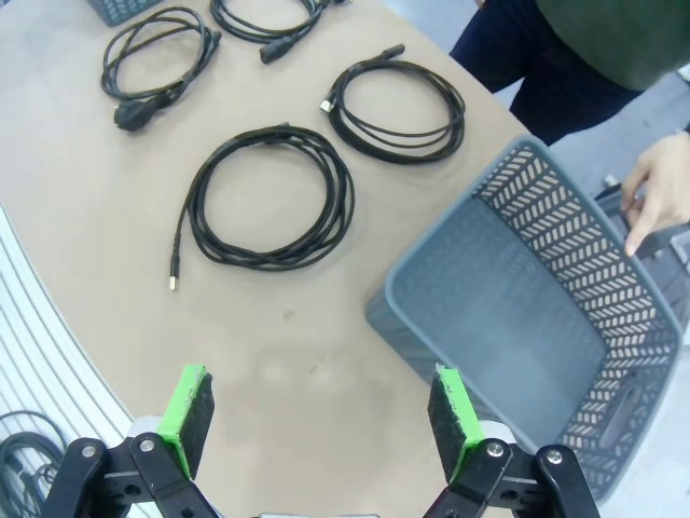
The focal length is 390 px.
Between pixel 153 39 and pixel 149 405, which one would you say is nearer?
pixel 149 405

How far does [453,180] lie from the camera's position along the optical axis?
1.461ft

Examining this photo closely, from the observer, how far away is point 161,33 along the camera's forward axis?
41.4 centimetres

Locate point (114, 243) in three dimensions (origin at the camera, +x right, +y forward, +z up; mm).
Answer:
(-244, 366, 27)

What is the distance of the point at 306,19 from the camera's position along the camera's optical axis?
1.548 ft

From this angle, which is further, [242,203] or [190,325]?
[242,203]

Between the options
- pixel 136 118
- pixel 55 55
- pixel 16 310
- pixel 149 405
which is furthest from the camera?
pixel 16 310

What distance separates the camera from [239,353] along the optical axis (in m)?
0.364

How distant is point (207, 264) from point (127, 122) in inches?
7.45

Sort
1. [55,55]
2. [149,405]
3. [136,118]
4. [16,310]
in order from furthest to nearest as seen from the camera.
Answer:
[16,310] > [55,55] > [136,118] > [149,405]

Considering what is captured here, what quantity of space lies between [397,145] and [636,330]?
0.361 meters

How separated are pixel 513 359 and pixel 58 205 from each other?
1.799 feet

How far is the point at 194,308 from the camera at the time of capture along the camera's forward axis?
0.366 m

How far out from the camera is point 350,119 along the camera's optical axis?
1.364 ft

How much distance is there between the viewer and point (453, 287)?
0.410 metres

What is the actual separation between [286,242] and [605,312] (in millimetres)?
383

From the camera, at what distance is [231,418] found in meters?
0.348

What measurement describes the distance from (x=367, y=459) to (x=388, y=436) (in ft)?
0.104

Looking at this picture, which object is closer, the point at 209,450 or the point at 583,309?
the point at 209,450

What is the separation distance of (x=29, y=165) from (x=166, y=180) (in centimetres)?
20.5

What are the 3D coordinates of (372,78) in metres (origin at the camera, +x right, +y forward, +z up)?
(0.035, 0.462, 0.244)

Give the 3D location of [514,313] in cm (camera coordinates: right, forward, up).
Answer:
(19.3, 41.6, -5.1)

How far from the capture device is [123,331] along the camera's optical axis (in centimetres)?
34.8
